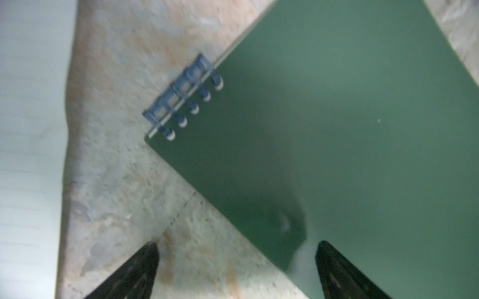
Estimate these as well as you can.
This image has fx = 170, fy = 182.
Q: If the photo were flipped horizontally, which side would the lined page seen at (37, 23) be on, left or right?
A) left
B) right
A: B
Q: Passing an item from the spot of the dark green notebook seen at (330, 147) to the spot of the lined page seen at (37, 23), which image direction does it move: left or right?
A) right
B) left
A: B
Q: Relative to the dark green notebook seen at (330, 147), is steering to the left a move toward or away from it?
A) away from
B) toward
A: A
